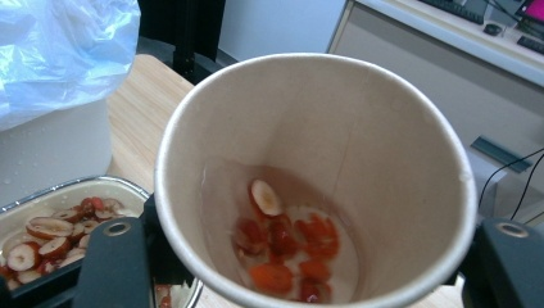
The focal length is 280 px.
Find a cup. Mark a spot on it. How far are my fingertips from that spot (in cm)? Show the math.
Where the fingertips would meet: pixel (293, 170), depth ~ 11.2 cm
Cup: pixel (385, 129), depth ~ 10.2 cm
Forward = object depth - fingertip depth = 10.2 - 11.2 = -1.0 cm
Right of the fingertips ~ 3.3 cm
Down from the fingertips ~ -1.6 cm
Straight-line distance = sqrt(forward**2 + right**2 + down**2) = sqrt((-1.0)**2 + 3.3**2 + (-1.6)**2) = 3.8 cm
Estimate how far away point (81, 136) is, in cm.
28.5
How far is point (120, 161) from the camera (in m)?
0.397
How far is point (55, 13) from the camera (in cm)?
19.3
